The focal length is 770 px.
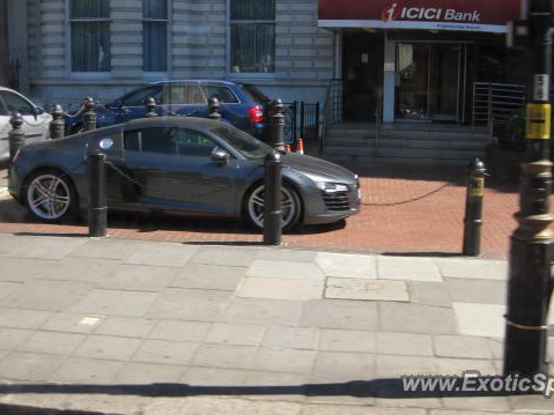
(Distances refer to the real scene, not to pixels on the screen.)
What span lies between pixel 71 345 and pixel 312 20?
16.5 m

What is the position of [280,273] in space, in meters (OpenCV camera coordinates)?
(0.04, 0.67, 7.79)

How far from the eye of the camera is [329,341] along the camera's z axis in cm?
598

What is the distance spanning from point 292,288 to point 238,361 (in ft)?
5.89

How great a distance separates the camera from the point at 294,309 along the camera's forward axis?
6.75 metres

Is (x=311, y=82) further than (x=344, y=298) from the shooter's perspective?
Yes

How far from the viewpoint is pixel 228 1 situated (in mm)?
21485

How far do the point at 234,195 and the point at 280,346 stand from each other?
387 centimetres

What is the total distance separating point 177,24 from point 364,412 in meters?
18.2

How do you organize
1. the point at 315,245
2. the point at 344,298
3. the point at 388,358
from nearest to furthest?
the point at 388,358 → the point at 344,298 → the point at 315,245

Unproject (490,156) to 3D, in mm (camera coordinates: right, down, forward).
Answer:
(4396, -1046, 15567)

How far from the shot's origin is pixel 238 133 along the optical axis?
10423 millimetres

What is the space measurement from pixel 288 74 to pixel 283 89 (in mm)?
437

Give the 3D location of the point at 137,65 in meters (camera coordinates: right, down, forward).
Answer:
(-3.96, -4.03, 21.88)

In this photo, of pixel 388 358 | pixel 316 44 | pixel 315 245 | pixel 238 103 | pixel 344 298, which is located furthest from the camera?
pixel 316 44

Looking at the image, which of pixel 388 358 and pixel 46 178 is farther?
pixel 46 178

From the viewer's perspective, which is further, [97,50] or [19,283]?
[97,50]

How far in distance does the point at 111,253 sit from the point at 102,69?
15121mm

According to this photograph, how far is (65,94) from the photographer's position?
74.4 ft

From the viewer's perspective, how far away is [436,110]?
21094mm

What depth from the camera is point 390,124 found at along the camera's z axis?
19192mm

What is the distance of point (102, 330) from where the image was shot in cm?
622

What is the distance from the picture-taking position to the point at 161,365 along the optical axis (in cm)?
554
